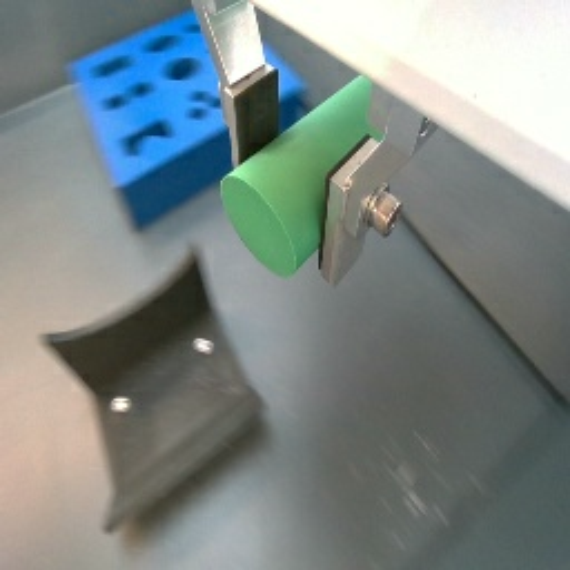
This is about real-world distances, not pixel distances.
est. distance pixel (239, 517) to pixel (564, 225) ... 30.4 centimeters
estimated depth of pixel (295, 283) ... 34.4 centimeters
viewer distance to pixel (223, 366) ... 30.1 centimeters
pixel (564, 225) z-depth ... 27.3 centimeters
straight-line distance pixel (384, 283) to pixel (177, 130) ... 25.5 centimeters
distance camera to pixel (384, 283) ... 33.8 centimeters
foreground pick, pixel (308, 27) vs pixel (177, 130) ... Pixel (308, 27)
